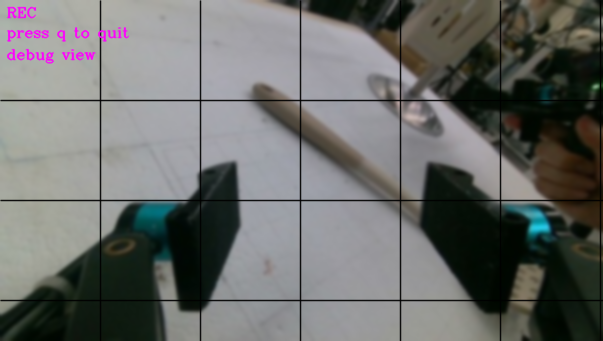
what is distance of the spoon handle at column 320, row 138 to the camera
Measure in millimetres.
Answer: ~271 mm
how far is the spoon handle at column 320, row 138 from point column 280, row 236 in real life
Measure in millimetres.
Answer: ~110 mm
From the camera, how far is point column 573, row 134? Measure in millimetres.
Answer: ~290 mm
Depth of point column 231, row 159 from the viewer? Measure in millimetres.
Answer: ~216 mm
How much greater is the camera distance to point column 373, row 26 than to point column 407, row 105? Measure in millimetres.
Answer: ~2883 mm
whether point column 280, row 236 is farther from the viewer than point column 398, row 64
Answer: Nope
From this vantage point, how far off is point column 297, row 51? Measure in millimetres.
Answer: ~418 mm
